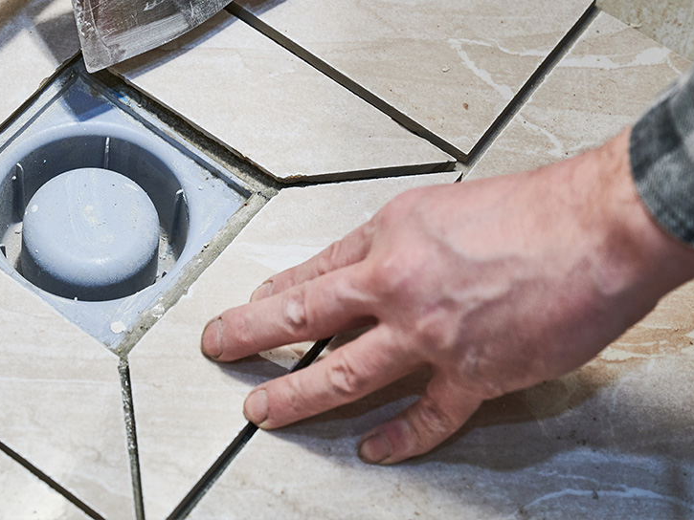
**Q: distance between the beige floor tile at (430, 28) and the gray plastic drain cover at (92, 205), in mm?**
174

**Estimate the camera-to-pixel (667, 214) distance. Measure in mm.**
386

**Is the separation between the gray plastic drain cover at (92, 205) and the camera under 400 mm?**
no

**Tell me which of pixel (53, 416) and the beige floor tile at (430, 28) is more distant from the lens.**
beige floor tile at (430, 28)

